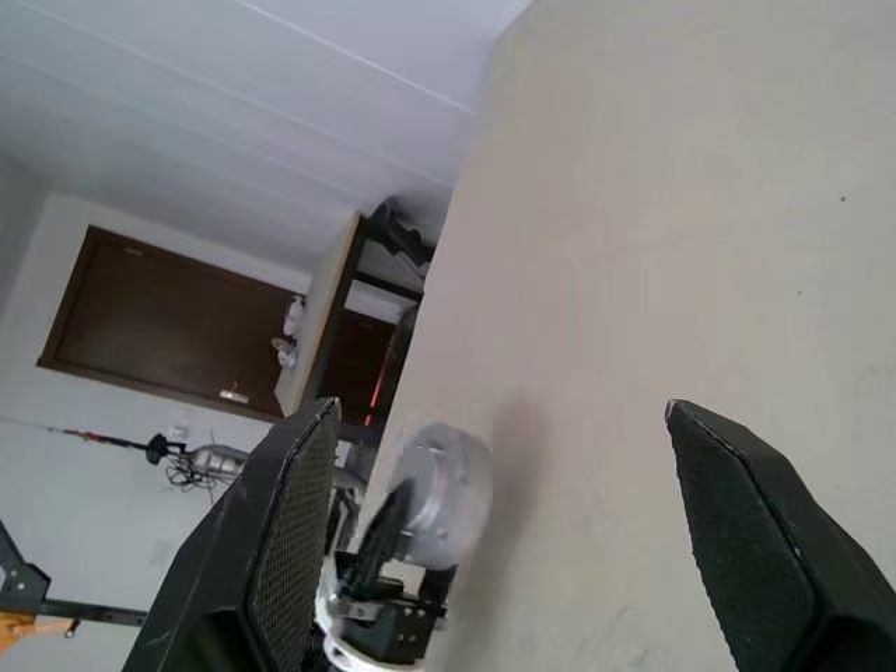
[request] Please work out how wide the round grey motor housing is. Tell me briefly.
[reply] 4.9 centimetres, roughly.
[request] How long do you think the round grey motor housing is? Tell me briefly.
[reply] Best guess, 8.9 centimetres.
